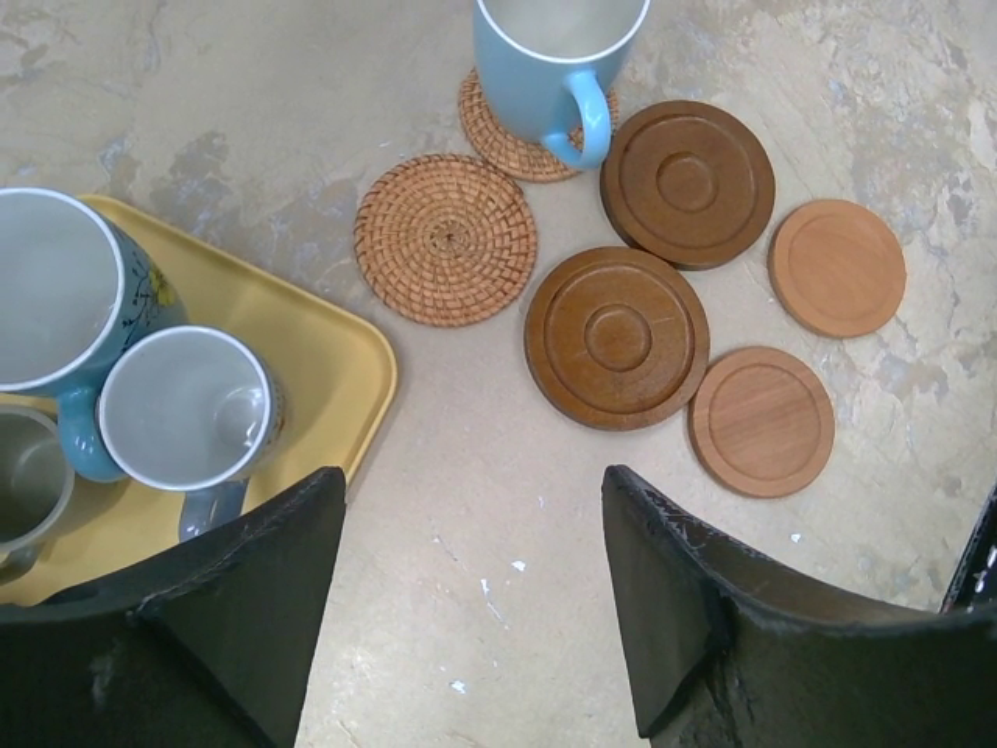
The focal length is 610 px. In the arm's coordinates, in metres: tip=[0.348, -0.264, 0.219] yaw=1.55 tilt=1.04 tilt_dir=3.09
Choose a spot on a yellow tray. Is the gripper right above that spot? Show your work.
Yellow tray: at (337, 337)
Where the gripper would land: (468, 495)
Gap right in the image ~ -0.076 m
Gap up in the image ~ 0.087 m
Image right, in the arm's axes = (cos(yaw), sin(yaw)) = (cos(1.55), sin(1.55)) = (0.021, 1.000)
Image up, in the arm's axes = (-sin(yaw), cos(yaw)) = (-1.000, 0.021)
Move = gap right * image right + gap up * image up = -0.076 * (0.021, 1.000) + 0.087 * (-1.000, 0.021) = (-0.089, -0.074) m
New position = tip + move = (0.348, -0.264) + (-0.089, -0.074) = (0.259, -0.338) m
Length of the move = sqrt((-0.089)**2 + (-0.074)**2) = 0.116 m
Lined up (within 0.02 m)? 0.116 >= 0.02, so no
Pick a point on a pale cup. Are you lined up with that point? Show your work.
Pale cup: at (183, 407)
Where the gripper would land: (468, 495)
Gap right in the image ~ -0.140 m
Gap up in the image ~ 0.040 m
Image right, in the arm's axes = (cos(yaw), sin(yaw)) = (cos(1.55), sin(1.55)) = (0.021, 1.000)
Image up, in the arm's axes = (-sin(yaw), cos(yaw)) = (-1.000, 0.021)
Move = gap right * image right + gap up * image up = -0.140 * (0.021, 1.000) + 0.040 * (-1.000, 0.021) = (-0.043, -0.139) m
New position = tip + move = (0.348, -0.264) + (-0.043, -0.139) = (0.305, -0.403) m
Length of the move = sqrt((-0.043)**2 + (-0.139)**2) = 0.145 m
Lined up (within 0.02 m)? 0.145 >= 0.02, so no
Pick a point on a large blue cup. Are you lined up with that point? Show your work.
Large blue cup: at (47, 287)
Where the gripper would land: (468, 495)
Gap right in the image ~ -0.205 m
Gap up in the image ~ 0.096 m
Image right, in the arm's axes = (cos(yaw), sin(yaw)) = (cos(1.55), sin(1.55)) = (0.021, 1.000)
Image up, in the arm's axes = (-sin(yaw), cos(yaw)) = (-1.000, 0.021)
Move = gap right * image right + gap up * image up = -0.205 * (0.021, 1.000) + 0.096 * (-1.000, 0.021) = (-0.100, -0.203) m
New position = tip + move = (0.348, -0.264) + (-0.100, -0.203) = (0.248, -0.467) m
Length of the move = sqrt((-0.100)**2 + (-0.203)**2) = 0.226 m
Lined up (within 0.02 m)? 0.226 >= 0.02, so no
